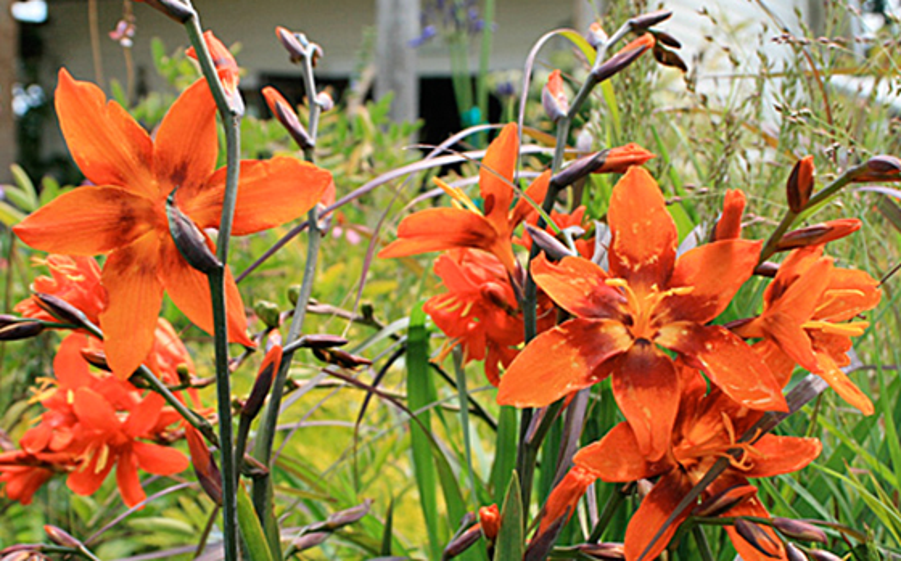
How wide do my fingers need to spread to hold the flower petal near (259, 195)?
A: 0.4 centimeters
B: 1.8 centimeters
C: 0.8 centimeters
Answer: B
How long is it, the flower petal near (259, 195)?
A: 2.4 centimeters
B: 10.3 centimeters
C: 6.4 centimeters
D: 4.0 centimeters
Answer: D
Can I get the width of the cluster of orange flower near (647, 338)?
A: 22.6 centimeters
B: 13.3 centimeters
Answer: B
